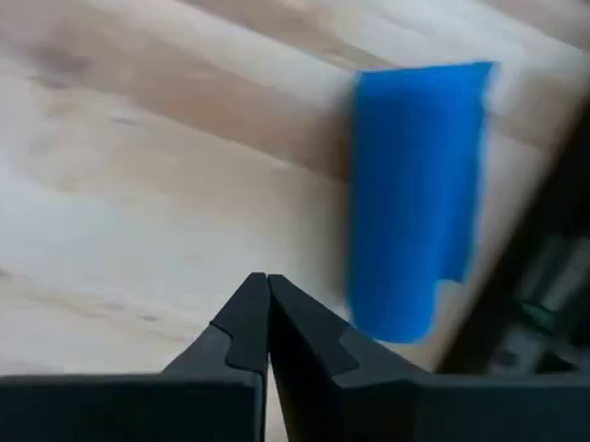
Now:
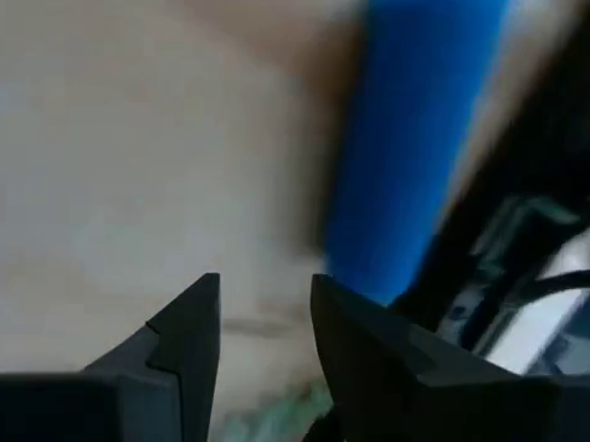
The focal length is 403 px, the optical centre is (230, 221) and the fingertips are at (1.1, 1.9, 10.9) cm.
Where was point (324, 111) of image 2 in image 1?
[327, 184]
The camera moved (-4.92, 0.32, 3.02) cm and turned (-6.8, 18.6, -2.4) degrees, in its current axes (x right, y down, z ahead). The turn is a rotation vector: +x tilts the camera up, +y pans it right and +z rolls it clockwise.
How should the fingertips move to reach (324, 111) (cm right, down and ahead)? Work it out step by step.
In image 1: (327, 184)
Lens distortion: small
Without the rotation = (327, 184) rotated by (6.8, -18.6, 2.4) degrees = (197, 138)
Disparity in x = 197 − 324 = -127 px
Pixels from centre = 197 − 230 = -33 px
Depth = (focal length × move right − pixels from centre × move ahead) / disparity = (403 × (-4.92) − (-33) × 3.02) / (-127) = (-1982.76 − (-99.66)) / (-127) = -1883.1 / (-127) = 14.8 cm
Right of the camera = (x − centre x) × depth / focal length = (324 − 230) × 14.8 / 403 = 3.5 cm
Down from the camera = (y − centre y) × depth / focal length = (111 − 221) × 14.8 / 403 = -4.0 cm
From the fingertips = (right, down, depth) − fingertips = (3.5, -4.0, 14.8) − (1.1, 1.9, 10.9) = (2.4, -5.9, 3.9) cm
Between the fingers? no
